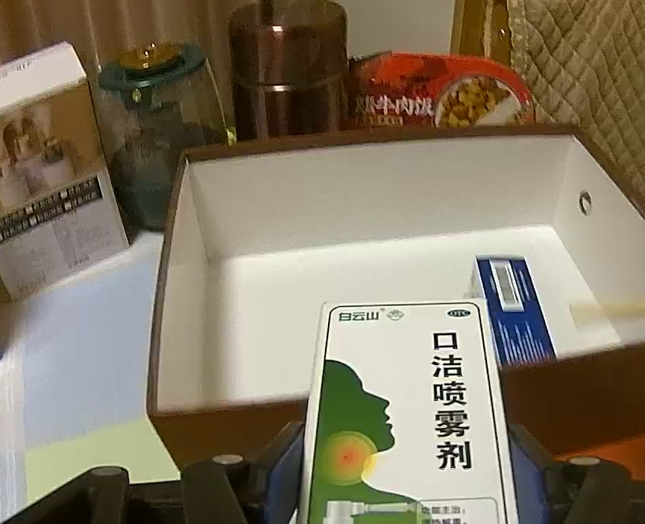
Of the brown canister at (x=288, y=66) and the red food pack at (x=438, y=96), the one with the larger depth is the red food pack.
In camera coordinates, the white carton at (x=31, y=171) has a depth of 41.7 centimetres.
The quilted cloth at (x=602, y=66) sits 65.5 centimetres from the camera.
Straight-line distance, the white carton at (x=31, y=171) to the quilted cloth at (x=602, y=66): 68.8 centimetres.
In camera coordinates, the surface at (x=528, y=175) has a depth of 47.0 centimetres.
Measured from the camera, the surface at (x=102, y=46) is 119.9 centimetres away.
